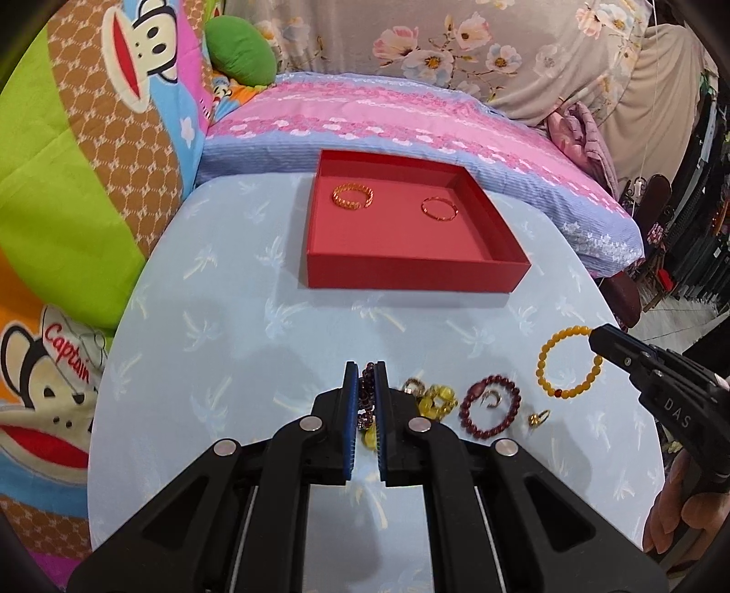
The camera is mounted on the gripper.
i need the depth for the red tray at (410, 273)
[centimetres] 27.1
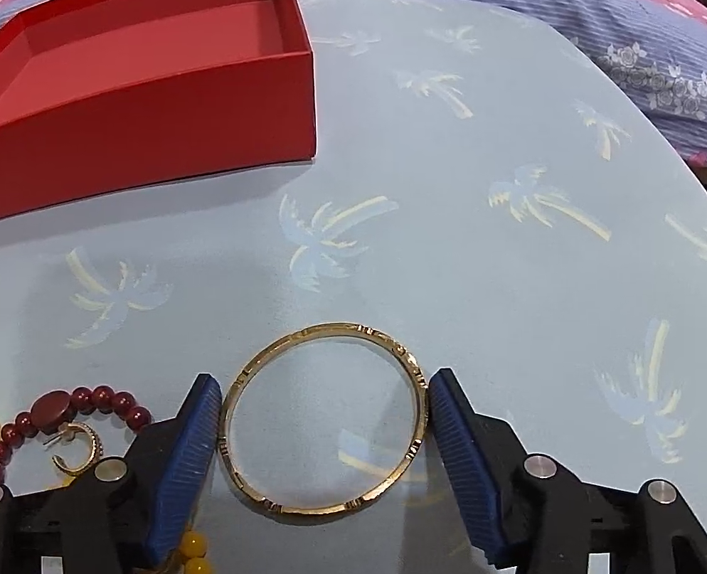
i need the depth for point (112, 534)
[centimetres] 5.6
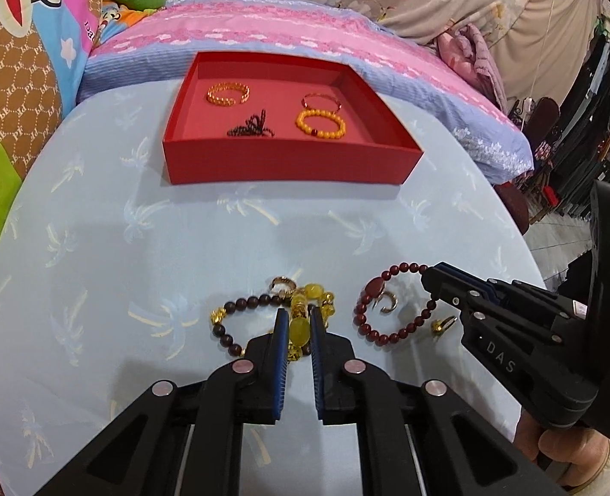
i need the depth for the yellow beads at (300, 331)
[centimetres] 11.6
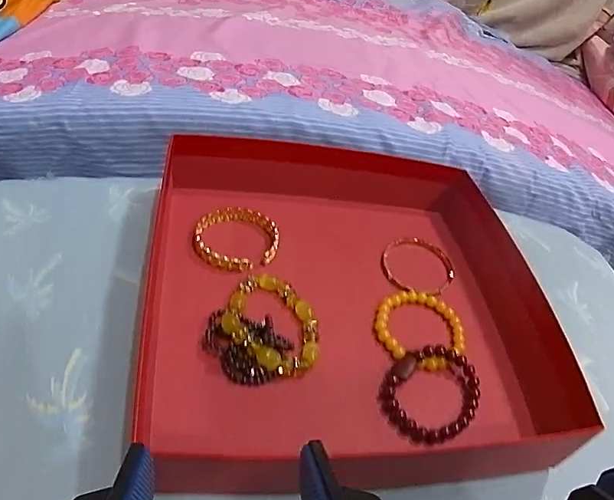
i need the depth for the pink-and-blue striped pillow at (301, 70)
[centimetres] 51.3
